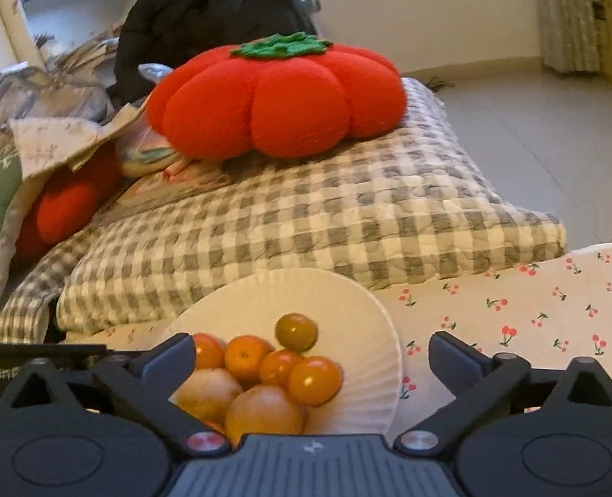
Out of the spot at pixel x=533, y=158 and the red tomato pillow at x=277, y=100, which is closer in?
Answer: the red tomato pillow at x=277, y=100
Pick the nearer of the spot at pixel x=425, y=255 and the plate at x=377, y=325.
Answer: Pretty sure it's the plate at x=377, y=325.
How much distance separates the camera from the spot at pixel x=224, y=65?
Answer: It's roughly 16.0 inches from the lens.
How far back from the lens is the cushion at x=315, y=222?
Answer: The cushion at x=315, y=222 sits about 12.9 inches away.
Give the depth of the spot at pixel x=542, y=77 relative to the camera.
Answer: Depth: 62.1 inches.
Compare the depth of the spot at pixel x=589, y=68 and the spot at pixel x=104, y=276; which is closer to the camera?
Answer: The spot at pixel x=104, y=276 sits closer.
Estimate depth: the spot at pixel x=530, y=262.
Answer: Looks like 11.0 inches.
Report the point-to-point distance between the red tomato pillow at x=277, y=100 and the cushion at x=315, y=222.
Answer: Best guess: 5.8 inches.
